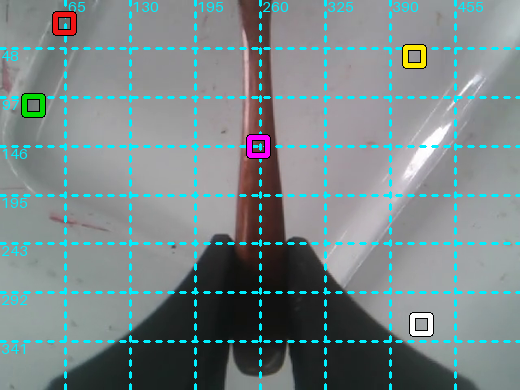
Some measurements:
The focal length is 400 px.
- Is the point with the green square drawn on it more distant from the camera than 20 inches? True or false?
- false
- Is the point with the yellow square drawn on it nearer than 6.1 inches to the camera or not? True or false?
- false
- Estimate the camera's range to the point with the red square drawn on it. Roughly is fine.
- Depth: 8 inches.
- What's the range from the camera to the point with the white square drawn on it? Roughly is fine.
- The point with the white square drawn on it sits about 10 inches away.
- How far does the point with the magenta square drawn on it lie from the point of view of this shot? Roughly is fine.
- It's 4 inches away.
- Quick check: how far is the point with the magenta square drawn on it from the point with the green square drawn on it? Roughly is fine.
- Straight line: 6 inches.
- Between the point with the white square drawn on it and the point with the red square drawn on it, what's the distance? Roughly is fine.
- It comes to 10 inches.
